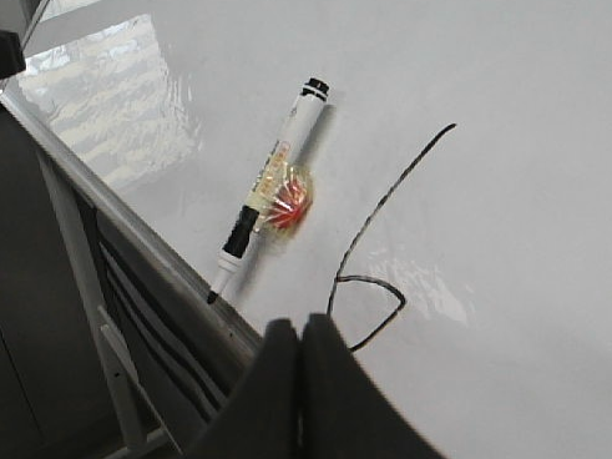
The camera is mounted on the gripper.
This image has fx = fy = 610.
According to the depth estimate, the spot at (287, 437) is 3.0 inches from the camera.
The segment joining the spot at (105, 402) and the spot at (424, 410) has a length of 47.6 inches.
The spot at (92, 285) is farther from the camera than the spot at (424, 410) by 32.2 inches.
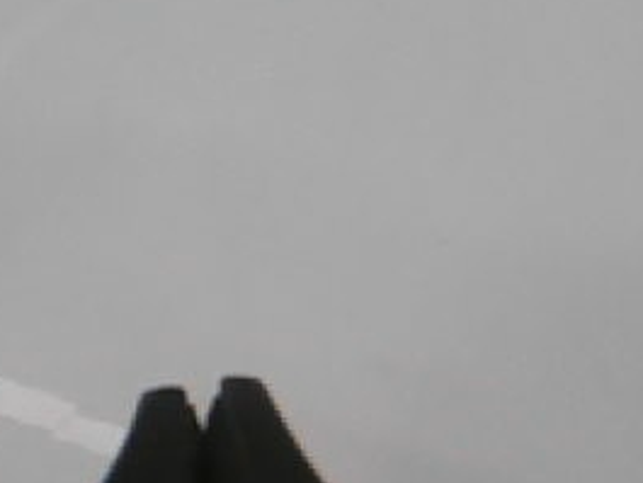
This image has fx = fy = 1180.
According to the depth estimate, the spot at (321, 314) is 9.1 inches from the camera.
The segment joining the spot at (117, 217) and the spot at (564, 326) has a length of 3.8 inches.
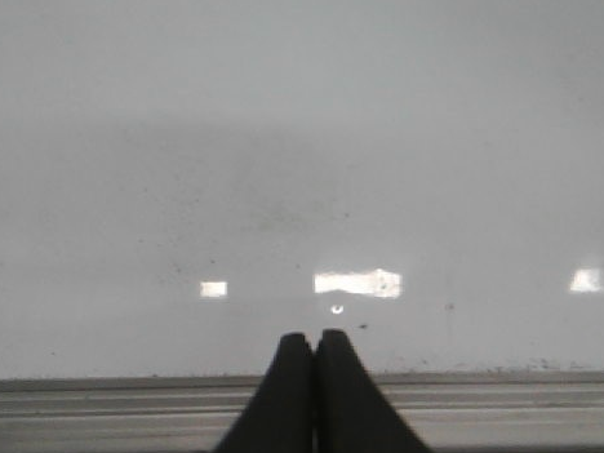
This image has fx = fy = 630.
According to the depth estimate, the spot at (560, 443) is 6.2 inches from the camera.
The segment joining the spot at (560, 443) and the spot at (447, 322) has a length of 1.5 inches.
